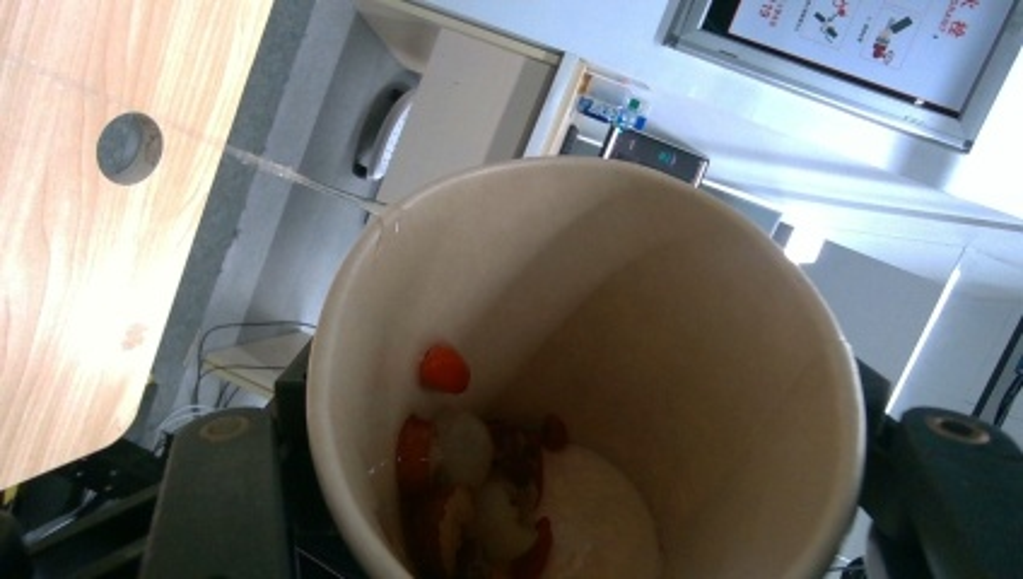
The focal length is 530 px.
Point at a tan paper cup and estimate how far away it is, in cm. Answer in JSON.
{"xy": [630, 314], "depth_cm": 11.7}
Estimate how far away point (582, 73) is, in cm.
141.9
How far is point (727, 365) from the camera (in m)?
0.09
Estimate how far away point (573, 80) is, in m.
1.41
